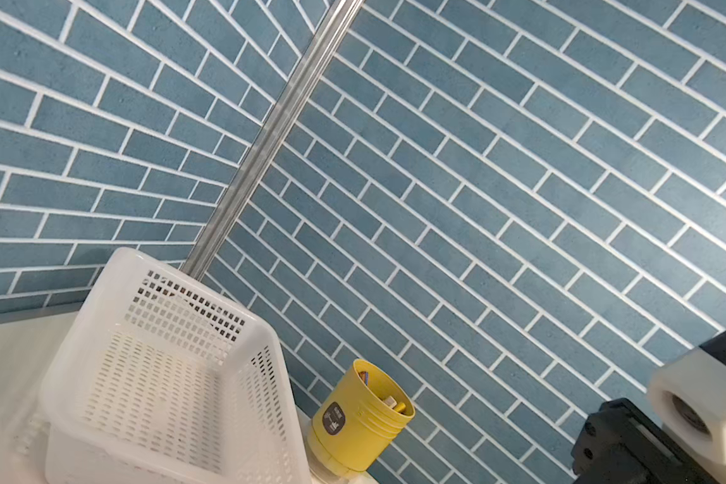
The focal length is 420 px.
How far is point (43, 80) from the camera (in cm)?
39.9
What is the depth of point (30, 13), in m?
0.36
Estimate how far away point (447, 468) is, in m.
0.74
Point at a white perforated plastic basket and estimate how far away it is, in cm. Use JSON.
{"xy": [163, 391], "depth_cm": 56.3}
